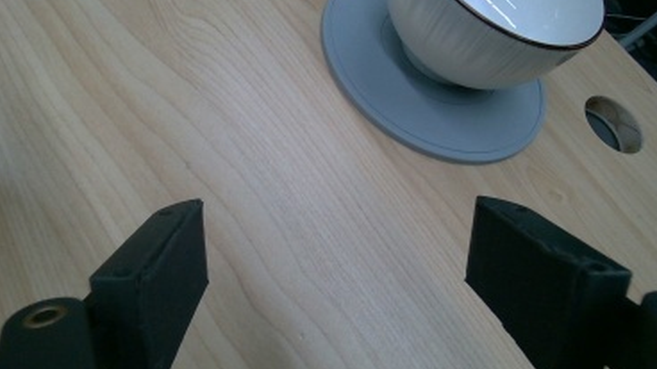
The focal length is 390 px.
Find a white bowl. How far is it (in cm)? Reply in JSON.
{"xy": [490, 31], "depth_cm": 17.2}
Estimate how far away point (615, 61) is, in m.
0.321
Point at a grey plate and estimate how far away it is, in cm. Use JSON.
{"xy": [463, 125], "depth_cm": 23.3}
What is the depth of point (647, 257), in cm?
23.7
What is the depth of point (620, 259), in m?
0.231
